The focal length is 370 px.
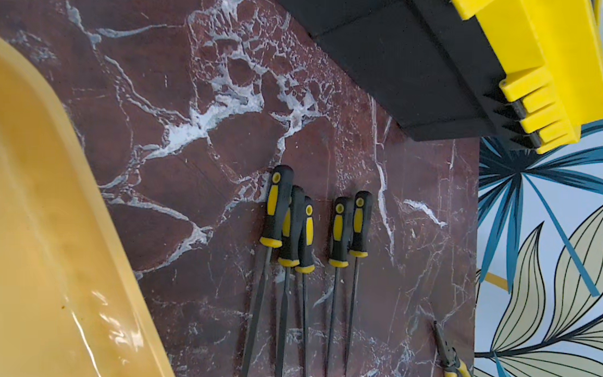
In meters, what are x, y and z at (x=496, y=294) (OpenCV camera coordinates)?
(0.329, 0.172, 0.692)

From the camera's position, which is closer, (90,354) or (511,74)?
(90,354)

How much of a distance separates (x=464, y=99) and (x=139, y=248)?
313mm

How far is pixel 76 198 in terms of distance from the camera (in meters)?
0.138

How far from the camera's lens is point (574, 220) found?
0.629 m

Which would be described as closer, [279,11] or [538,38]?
[538,38]

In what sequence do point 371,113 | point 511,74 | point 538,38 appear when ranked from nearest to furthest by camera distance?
point 538,38
point 511,74
point 371,113

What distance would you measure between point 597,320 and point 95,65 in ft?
2.372

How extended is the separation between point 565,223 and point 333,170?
0.464 m

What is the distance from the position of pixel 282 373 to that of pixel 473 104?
0.287 metres

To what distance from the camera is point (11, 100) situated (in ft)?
0.433

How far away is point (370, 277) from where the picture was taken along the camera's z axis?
412 mm

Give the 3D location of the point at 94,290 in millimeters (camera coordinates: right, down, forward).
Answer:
(-111, 51, 180)

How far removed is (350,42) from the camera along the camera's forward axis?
331mm

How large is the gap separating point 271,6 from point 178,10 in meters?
0.092

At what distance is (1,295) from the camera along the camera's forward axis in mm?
156

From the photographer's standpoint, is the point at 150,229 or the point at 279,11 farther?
the point at 279,11

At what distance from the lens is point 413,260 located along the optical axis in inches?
19.21

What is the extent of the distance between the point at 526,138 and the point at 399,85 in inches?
4.78

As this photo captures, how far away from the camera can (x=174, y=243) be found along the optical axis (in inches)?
9.15

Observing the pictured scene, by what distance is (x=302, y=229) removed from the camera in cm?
31.0

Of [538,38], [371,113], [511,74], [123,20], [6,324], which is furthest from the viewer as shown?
[371,113]

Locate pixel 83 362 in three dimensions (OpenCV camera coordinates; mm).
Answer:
(-120, 90, 184)
